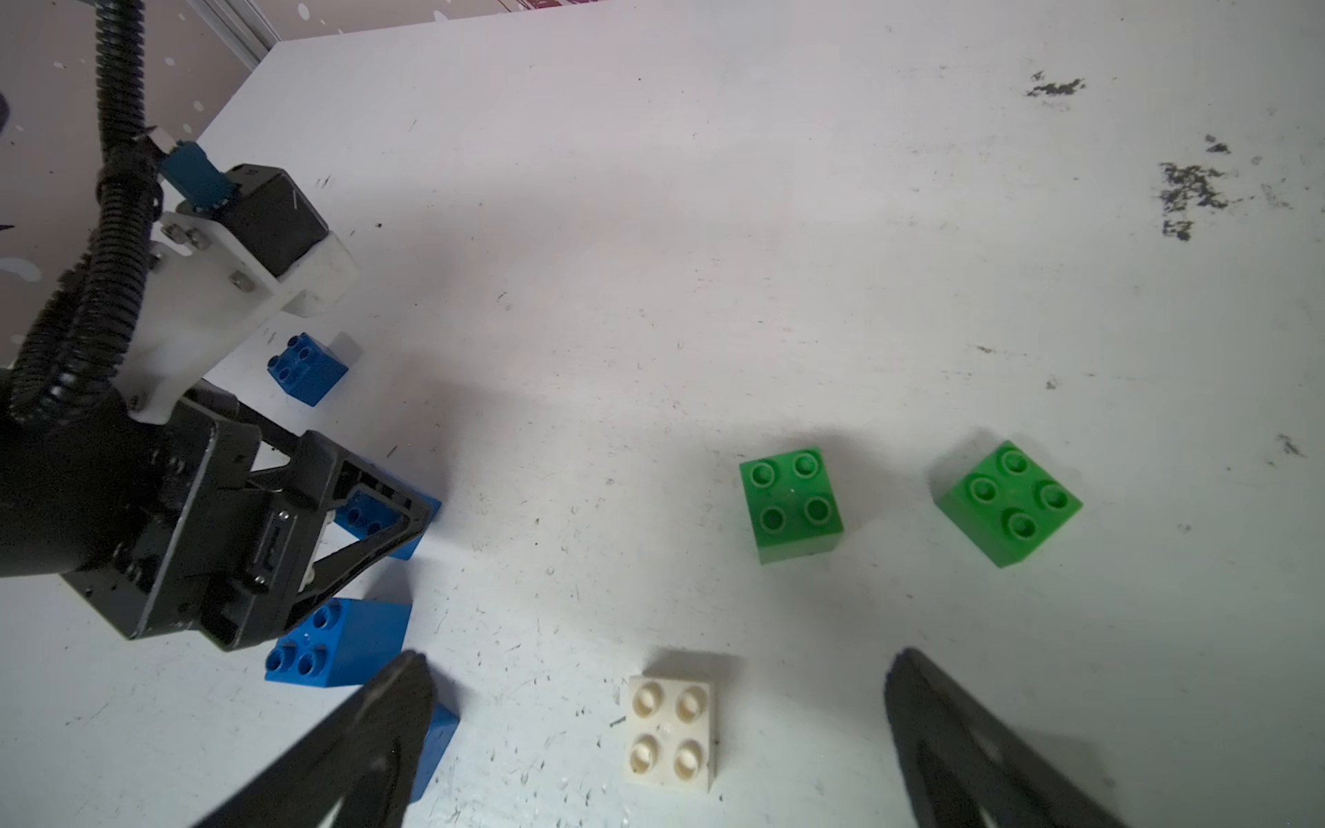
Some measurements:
Query: Ignore everything else; how wide is the white brick in mm? No need to be exact. Number only.
Result: 32
Query: The white brick — depth in mm? No need to be exact. Number only.
Result: 169
